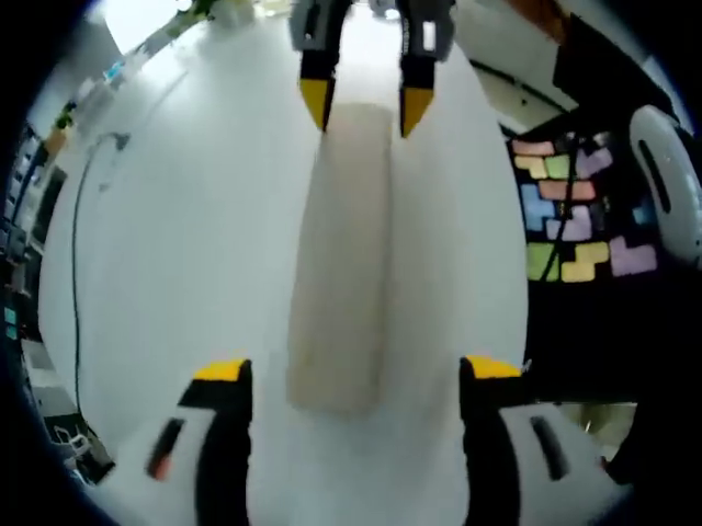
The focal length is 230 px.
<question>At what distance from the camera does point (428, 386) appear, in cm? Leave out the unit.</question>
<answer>13.6</answer>
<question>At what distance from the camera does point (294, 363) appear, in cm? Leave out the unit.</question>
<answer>13.7</answer>
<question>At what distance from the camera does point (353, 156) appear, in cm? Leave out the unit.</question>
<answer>17.0</answer>
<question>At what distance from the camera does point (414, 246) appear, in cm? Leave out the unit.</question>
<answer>16.1</answer>
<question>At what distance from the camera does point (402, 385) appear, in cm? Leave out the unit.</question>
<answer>13.6</answer>
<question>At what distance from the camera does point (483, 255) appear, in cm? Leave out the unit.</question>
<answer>16.0</answer>
